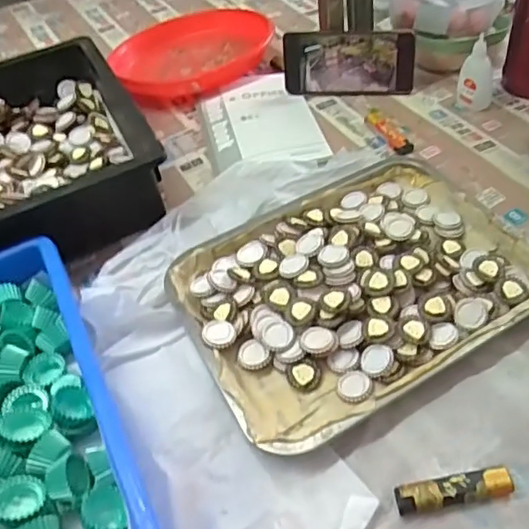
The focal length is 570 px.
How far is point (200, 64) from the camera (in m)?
0.81
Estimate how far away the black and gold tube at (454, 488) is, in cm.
39.0
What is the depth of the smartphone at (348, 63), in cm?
72.2
